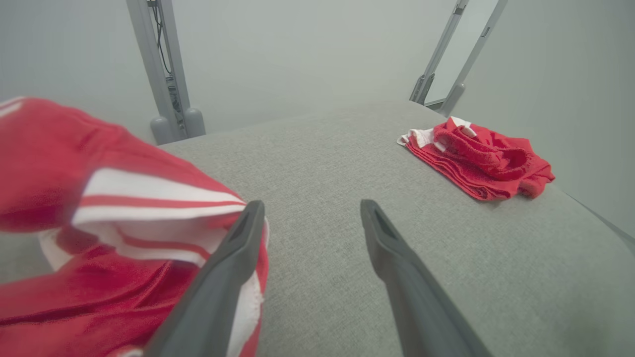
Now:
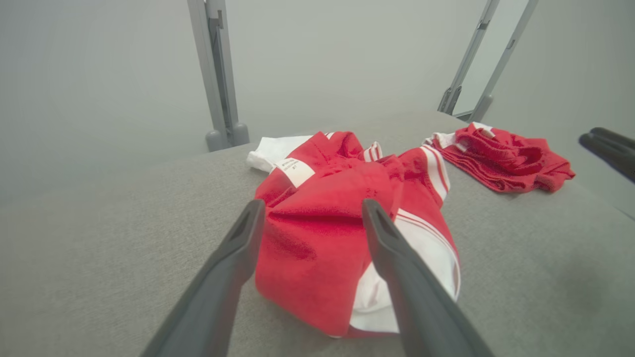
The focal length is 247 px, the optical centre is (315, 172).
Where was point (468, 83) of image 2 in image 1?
[440, 71]
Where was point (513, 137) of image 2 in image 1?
[492, 134]
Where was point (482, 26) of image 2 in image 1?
[458, 10]
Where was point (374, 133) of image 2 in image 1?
[344, 127]
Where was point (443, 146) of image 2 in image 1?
[421, 144]
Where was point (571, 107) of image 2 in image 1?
[540, 100]
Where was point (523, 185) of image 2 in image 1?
[507, 194]
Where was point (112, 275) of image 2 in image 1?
out of view
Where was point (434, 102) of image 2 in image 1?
[407, 91]
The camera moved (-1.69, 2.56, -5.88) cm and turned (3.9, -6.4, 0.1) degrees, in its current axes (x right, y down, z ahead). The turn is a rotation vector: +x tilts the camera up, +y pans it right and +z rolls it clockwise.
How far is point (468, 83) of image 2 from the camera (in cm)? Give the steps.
In image 1: (440, 71)
Lens distortion: small
Without the rotation = (440, 71) rotated by (-3.9, 6.4, -0.1) degrees = (473, 84)
Parallax in x = 473 - 468 = 5 px, too small to triangulate
Depth by eye ≈ 108.1 cm
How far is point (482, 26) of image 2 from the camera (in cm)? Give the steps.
In image 1: (458, 10)
Lens distortion: too large to triangulate
Depth by eye ≈ 92.4 cm
